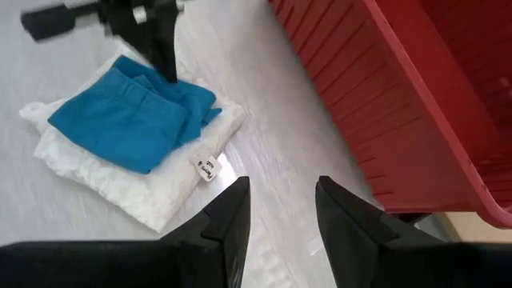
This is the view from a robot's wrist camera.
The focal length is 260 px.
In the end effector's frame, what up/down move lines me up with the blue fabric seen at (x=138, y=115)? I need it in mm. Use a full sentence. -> The TCP, moving up or down in the end effector's frame to center on the blue fabric seen at (x=138, y=115), needs to go 37 mm down.
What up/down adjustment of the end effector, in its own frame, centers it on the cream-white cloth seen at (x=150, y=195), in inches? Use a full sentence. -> The up/down move of the end effector in its own frame that lines it up with the cream-white cloth seen at (x=150, y=195) is 6.2 in down.
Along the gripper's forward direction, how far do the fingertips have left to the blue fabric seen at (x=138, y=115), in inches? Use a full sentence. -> Only counting the approach direction, the blue fabric seen at (x=138, y=115) is forward of the fingertip plane by 10.8 in.
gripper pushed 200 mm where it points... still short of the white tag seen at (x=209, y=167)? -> Yes.
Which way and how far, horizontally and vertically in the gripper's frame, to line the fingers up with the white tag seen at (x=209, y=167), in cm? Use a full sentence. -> To line the gripper up with the white tag seen at (x=209, y=167) in its own frame, it should move 9.1 cm left and 13.4 cm down.
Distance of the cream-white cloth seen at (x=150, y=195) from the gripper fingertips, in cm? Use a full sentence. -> From the end effector fingertips to the cream-white cloth seen at (x=150, y=195) it is 34.6 cm.
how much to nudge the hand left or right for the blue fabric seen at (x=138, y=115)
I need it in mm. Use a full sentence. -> The arm's lateral step to align the jaws with the blue fabric seen at (x=138, y=115) is 186 mm left.
